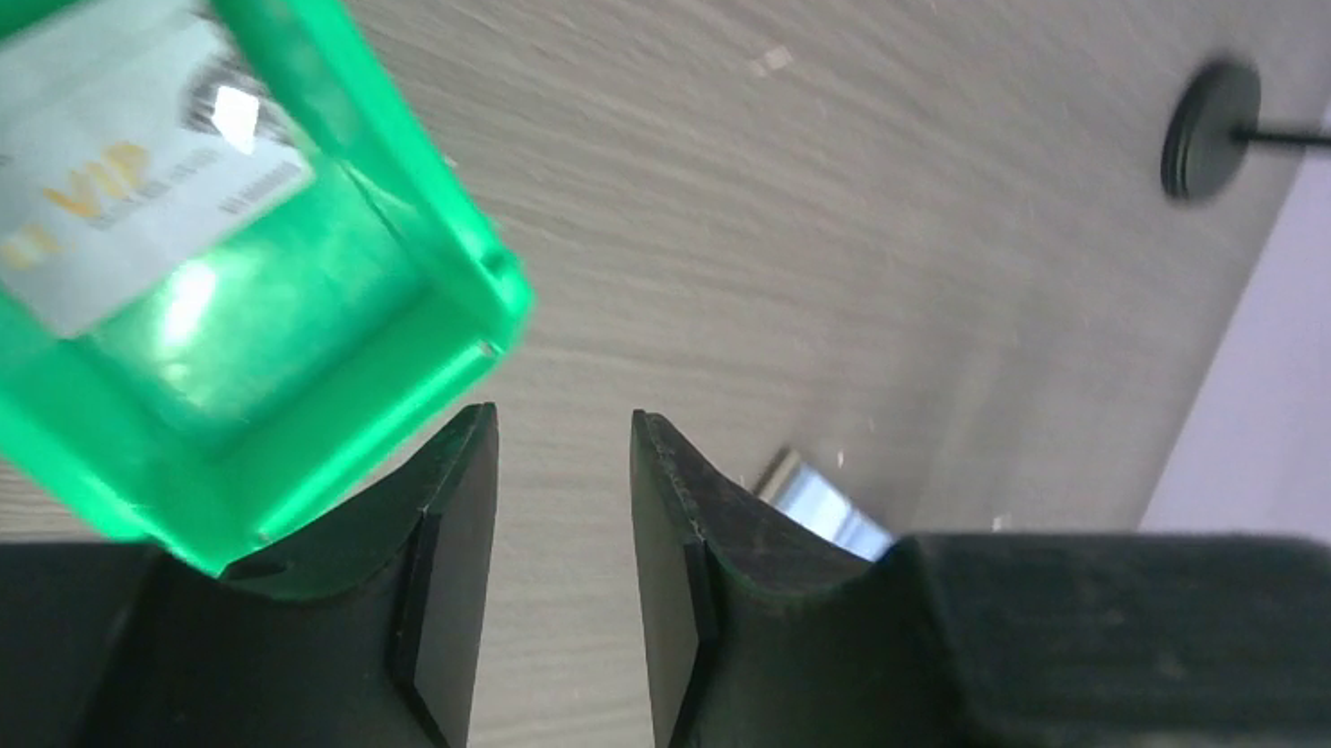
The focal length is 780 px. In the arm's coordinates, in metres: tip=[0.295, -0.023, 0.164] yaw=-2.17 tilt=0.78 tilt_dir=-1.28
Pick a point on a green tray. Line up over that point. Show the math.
Green tray: at (201, 411)
Where the gripper would land: (340, 267)
Error right in the picture ≈ -0.049 m
Error up in the picture ≈ -0.045 m
Picture right, in the arm's axes = (cos(yaw), sin(yaw)) = (cos(-2.17), sin(-2.17)) = (-0.564, -0.826)
Picture up, in the arm's axes = (-sin(yaw), cos(yaw)) = (0.826, -0.564)
Move = error right × picture right + error up × picture up = -0.049 × (-0.564, -0.826) + (-0.045) × (0.826, -0.564) = (-0.010, 0.066) m
New position = tip + move = (0.295, -0.023) + (-0.010, 0.066) = (0.285, 0.043) m
Distance to move = √((-0.010)² + 0.066²) = 0.067 m
Lined up before moving (within 0.02 m)? 0.067 ≥ 0.02, so no
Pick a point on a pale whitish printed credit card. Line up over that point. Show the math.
Pale whitish printed credit card: at (90, 151)
Where the gripper would land: (340, 267)
Error right in the picture ≈ -0.069 m
Error up in the picture ≈ 0.044 m
Picture right, in the arm's axes = (cos(yaw), sin(yaw)) = (cos(-2.17), sin(-2.17)) = (-0.564, -0.826)
Picture up, in the arm's axes = (-sin(yaw), cos(yaw)) = (0.826, -0.564)
Move = error right × picture right + error up × picture up = -0.069 × (-0.564, -0.826) + 0.044 × (0.826, -0.564) = (0.075, 0.032) m
New position = tip + move = (0.295, -0.023) + (0.075, 0.032) = (0.370, 0.009) m
Distance to move = √(0.075² + 0.032²) = 0.082 m
Lined up before moving (within 0.02 m)? 0.082 ≥ 0.02, so no
